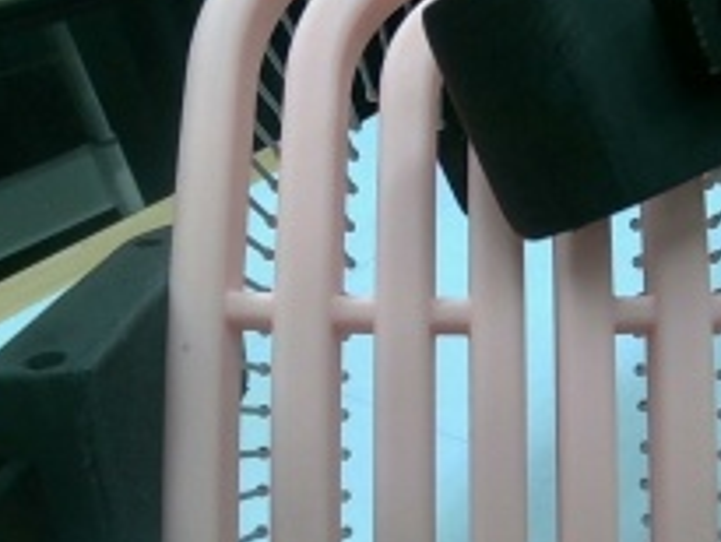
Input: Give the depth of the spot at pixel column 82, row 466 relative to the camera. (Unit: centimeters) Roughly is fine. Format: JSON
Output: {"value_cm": 7}
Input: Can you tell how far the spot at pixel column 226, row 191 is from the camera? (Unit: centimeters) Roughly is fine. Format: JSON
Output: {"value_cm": 8}
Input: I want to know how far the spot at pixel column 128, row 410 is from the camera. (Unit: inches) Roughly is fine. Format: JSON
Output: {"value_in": 3}
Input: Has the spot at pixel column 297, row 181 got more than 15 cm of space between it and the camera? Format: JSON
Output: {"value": false}
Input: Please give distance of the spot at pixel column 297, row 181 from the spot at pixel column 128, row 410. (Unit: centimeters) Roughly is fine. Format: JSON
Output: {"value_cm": 3}
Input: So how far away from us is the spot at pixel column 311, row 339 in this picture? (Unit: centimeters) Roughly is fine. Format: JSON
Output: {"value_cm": 7}
